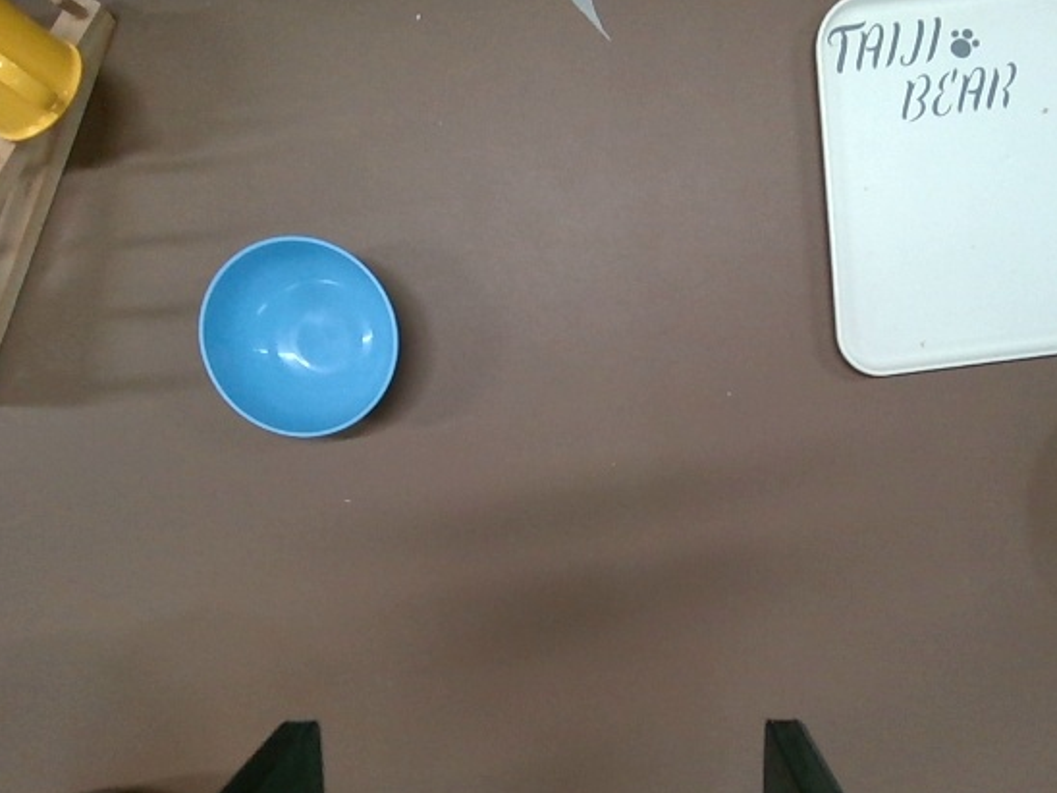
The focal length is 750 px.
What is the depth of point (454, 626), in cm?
58.9
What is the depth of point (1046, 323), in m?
0.553
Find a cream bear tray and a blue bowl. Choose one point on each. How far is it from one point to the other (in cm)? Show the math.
Cream bear tray: pixel (1013, 126), depth ≈ 53.1 cm
Blue bowl: pixel (298, 319), depth ≈ 53.7 cm
Gap in the image plane ≈ 53.2 cm
Depth gap = 53.7 − 53.1 = 0.6 cm
Straight-line distance = √(gap in the image plane² + depth gap²) = √(53.2² + 0.6²) = 53.2 cm
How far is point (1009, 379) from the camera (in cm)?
56.1
